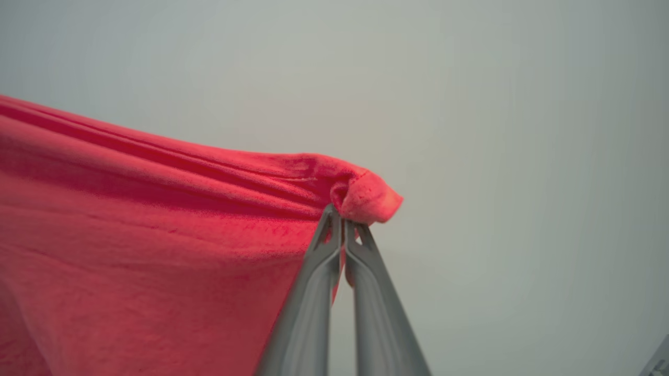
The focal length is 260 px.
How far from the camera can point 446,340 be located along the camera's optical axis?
0.435 meters

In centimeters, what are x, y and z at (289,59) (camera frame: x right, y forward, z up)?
(-7.0, 40.8, 20.3)

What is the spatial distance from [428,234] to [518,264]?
13.3cm

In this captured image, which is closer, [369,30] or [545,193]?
[545,193]

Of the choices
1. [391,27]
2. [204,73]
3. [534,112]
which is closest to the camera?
[534,112]

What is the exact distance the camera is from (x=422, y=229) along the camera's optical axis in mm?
400

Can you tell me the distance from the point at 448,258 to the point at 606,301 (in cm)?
20.8

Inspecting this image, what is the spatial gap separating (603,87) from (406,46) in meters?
0.253

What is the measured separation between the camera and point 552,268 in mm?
354

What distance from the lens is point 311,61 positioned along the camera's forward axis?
1.313 feet

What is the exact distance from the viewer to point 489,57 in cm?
34.1

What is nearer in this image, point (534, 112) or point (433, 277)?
point (534, 112)

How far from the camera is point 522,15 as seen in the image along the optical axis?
32.8cm

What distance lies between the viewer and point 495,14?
337mm

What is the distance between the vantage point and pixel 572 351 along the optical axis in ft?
1.242

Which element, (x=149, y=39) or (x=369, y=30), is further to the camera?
(x=149, y=39)

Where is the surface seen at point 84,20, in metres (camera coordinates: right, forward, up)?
(-0.467, 0.451, 0.313)

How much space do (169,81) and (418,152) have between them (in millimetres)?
449

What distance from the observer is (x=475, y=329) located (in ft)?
1.387

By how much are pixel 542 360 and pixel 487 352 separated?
0.083 meters

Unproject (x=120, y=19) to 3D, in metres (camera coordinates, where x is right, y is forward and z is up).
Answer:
(-0.386, 0.445, 0.305)

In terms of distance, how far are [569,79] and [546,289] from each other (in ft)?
0.963

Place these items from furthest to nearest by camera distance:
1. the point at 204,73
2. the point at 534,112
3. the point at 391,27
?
1. the point at 204,73
2. the point at 391,27
3. the point at 534,112
